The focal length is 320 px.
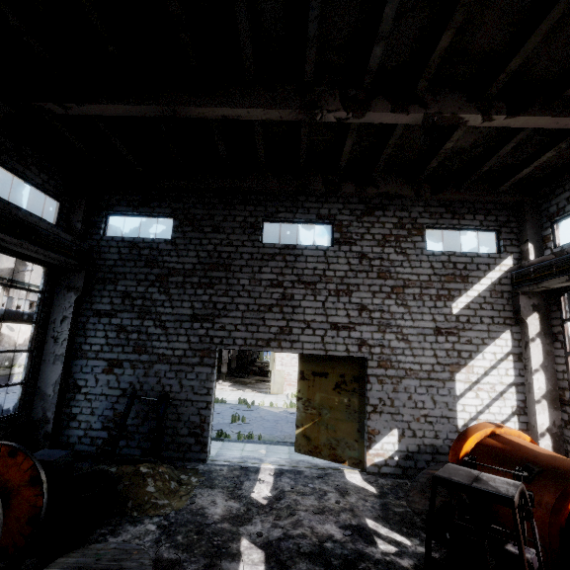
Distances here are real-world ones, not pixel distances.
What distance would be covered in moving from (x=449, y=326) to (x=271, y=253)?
716 centimetres

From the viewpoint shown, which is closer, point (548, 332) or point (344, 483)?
point (344, 483)

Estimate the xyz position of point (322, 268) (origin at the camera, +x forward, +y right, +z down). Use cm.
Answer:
(1218, 143, -65)

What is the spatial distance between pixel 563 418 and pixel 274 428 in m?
12.4

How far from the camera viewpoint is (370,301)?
1193cm

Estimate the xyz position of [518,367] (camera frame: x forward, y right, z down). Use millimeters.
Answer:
(11483, 8275, 2947)

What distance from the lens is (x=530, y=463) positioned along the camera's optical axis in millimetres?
6836

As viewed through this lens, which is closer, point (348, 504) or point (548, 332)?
point (348, 504)

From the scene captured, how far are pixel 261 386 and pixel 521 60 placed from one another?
101 feet

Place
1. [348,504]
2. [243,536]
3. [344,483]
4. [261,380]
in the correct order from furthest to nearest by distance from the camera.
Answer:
[261,380] → [344,483] → [348,504] → [243,536]

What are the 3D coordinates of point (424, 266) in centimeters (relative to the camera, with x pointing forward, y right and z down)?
(1217, 529, -72)

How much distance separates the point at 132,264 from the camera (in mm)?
12255

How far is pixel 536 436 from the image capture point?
35.3ft

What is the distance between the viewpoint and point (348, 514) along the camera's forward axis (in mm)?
8218

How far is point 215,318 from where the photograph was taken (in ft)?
38.9

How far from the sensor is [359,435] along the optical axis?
1148 cm

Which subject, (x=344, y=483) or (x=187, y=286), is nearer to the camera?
(x=344, y=483)

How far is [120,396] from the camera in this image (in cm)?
1137

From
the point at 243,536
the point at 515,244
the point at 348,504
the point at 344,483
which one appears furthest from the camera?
the point at 515,244

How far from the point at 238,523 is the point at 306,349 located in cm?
554

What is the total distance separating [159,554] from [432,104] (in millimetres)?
11864

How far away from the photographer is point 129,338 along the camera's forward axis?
11743 millimetres

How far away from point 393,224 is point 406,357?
5.05 m
